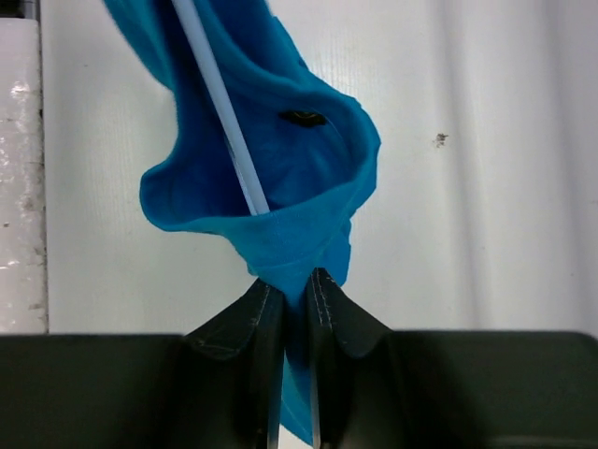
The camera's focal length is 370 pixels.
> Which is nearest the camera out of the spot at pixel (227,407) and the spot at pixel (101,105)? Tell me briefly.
The spot at pixel (227,407) is closer.
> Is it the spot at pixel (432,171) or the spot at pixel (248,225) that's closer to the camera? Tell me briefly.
It's the spot at pixel (248,225).
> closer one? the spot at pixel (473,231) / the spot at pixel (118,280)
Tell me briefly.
The spot at pixel (118,280) is closer to the camera.
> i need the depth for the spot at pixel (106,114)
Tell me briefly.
It's about 381 mm away.
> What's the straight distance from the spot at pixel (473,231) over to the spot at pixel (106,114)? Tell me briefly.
It's about 434 mm.
